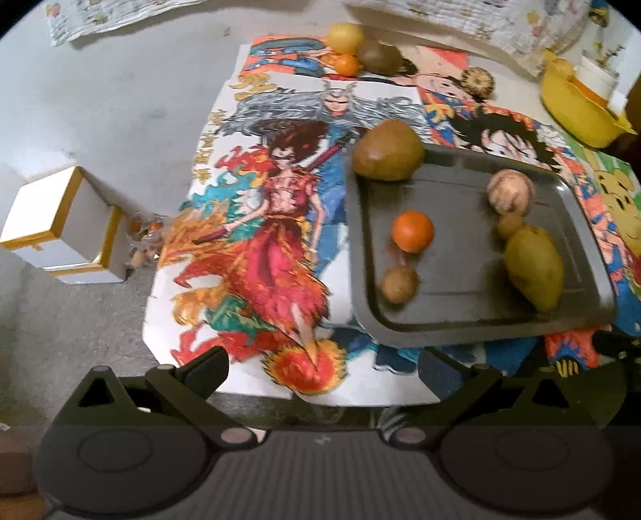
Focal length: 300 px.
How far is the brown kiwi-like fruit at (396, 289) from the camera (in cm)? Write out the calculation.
Real size ≈ 2.8 cm
Edges: (392, 303), (405, 266)
Apparent size = √((405 − 392)² + (303 − 266)²) = 39 px
Depth = focal length × real size ÷ apparent size = 300 × 2.8 ÷ 39 = 21.5 cm
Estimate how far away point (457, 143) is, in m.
0.30
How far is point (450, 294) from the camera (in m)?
0.22
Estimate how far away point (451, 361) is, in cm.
10.9
